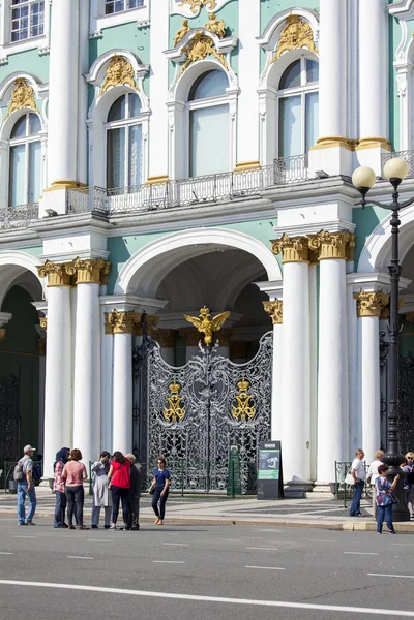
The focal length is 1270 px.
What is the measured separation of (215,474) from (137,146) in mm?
10152

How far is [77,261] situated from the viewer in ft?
121

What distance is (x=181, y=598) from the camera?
1300 cm

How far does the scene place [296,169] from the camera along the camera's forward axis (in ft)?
111

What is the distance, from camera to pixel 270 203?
33.5 meters

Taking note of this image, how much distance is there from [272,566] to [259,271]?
2632cm

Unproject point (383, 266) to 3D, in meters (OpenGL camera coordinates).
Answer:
(4.55, 1.13, -32.75)

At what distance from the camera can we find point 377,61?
3269cm

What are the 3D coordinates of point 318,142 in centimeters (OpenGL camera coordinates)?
(289, 437, -3300)

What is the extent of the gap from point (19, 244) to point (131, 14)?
7.78m

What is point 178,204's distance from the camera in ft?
117

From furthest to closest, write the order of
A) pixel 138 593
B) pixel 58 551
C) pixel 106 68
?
pixel 106 68
pixel 58 551
pixel 138 593

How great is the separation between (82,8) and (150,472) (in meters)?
14.1

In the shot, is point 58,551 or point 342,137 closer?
point 58,551

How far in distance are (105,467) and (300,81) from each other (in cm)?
1375

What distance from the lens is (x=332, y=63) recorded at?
32750 mm

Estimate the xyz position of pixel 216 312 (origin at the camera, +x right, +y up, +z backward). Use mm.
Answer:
(325, -85, -42000)

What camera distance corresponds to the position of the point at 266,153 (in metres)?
34.6

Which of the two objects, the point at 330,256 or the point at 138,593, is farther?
the point at 330,256

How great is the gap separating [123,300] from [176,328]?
6.16 m

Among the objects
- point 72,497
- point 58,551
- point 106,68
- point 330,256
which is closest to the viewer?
point 58,551

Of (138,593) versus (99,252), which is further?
(99,252)

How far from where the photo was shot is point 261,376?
34500 mm
